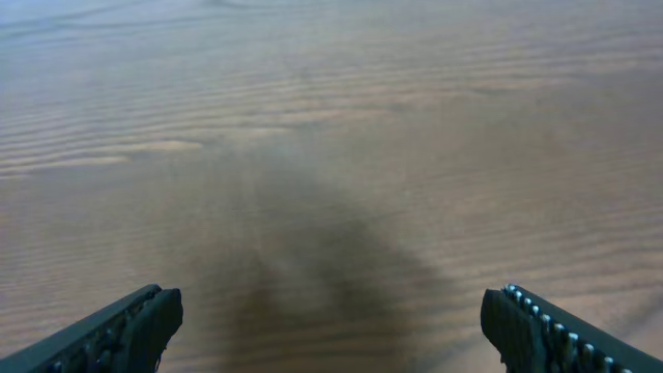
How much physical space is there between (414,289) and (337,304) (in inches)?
1.85

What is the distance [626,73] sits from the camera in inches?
11.99

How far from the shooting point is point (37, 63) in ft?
1.18

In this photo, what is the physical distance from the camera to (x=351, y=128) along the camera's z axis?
279 mm

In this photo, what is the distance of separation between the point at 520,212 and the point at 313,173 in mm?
147

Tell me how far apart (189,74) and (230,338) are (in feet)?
0.85

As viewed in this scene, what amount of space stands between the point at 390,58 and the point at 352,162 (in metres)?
0.14

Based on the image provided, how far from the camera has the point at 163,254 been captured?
0.22 m

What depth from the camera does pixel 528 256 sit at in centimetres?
20.8

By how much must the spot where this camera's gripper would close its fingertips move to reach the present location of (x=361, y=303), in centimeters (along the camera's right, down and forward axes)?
(1.7, 3.4, 10.2)

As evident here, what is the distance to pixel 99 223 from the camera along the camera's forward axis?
0.24m

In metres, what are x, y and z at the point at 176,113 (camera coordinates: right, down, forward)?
(-0.141, -0.066, 0.301)

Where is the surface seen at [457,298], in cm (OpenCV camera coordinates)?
(7.2, 6.5, 19.6)

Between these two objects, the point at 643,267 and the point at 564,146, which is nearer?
the point at 643,267

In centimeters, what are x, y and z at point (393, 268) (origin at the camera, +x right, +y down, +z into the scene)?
(3.7, 5.1, 20.8)

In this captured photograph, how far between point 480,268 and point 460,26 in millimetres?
277

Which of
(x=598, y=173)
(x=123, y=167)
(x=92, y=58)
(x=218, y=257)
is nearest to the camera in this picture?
(x=218, y=257)

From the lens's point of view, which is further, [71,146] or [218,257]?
[71,146]

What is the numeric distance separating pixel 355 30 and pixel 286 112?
0.14 m

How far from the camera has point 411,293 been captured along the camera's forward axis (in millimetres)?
198

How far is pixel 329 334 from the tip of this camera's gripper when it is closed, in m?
0.10

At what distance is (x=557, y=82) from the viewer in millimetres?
301

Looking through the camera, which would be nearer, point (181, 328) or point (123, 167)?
point (181, 328)

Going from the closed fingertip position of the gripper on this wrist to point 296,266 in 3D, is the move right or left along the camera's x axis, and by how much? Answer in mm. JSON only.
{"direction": "left", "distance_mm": 22}

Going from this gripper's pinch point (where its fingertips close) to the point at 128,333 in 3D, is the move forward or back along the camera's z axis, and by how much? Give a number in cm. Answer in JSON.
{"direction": "back", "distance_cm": 2.4}

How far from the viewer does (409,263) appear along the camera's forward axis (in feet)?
0.69

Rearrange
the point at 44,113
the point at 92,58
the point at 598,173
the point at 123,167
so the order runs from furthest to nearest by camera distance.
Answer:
the point at 92,58 > the point at 44,113 > the point at 123,167 > the point at 598,173
